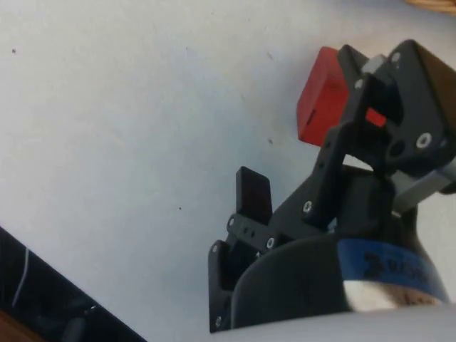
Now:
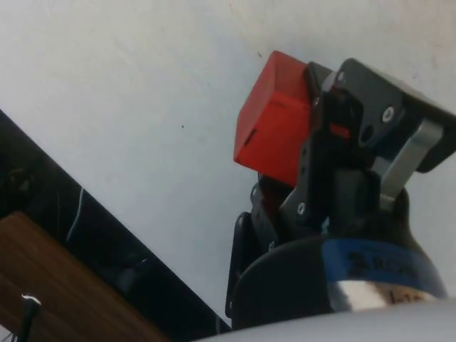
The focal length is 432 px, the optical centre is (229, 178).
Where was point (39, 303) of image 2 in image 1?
out of view
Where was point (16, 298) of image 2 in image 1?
out of view
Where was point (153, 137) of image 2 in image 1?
[146, 220]
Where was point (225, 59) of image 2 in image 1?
[233, 145]
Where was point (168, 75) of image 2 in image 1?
[168, 160]
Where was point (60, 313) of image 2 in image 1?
out of view
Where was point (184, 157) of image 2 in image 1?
[180, 238]
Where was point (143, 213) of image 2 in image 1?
[128, 293]
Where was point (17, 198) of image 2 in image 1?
out of view
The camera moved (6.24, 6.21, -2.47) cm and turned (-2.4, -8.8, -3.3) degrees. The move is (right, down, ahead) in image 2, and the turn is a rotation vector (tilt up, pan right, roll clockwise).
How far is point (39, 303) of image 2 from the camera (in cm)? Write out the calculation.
In image 1: out of view, so can't triangulate
Estimated depth ≈ 77.8 cm
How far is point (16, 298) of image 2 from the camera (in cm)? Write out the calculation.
In image 1: out of view, so can't triangulate
Estimated depth ≈ 78.2 cm
